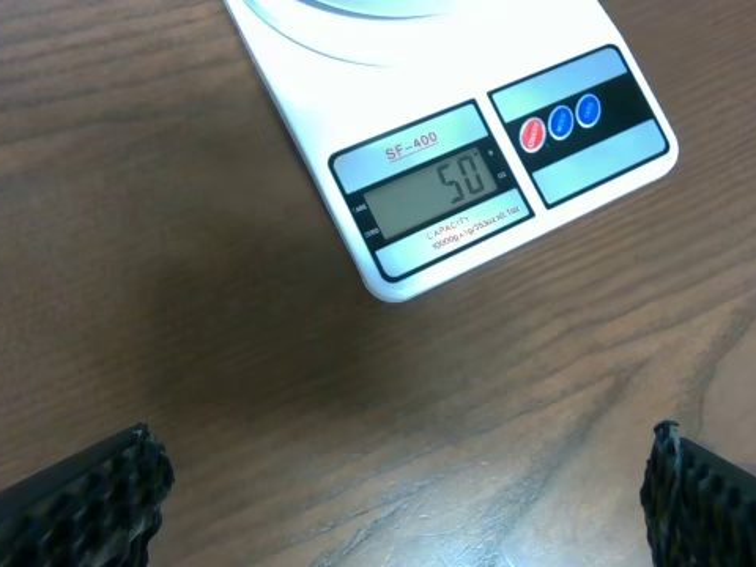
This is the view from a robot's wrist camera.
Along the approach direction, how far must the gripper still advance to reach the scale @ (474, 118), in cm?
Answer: 14.7
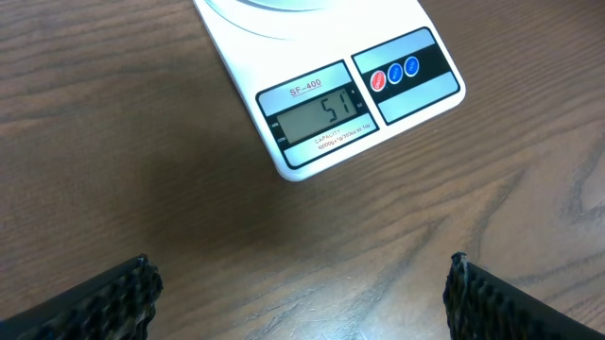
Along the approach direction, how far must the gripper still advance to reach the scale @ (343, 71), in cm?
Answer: 14.7
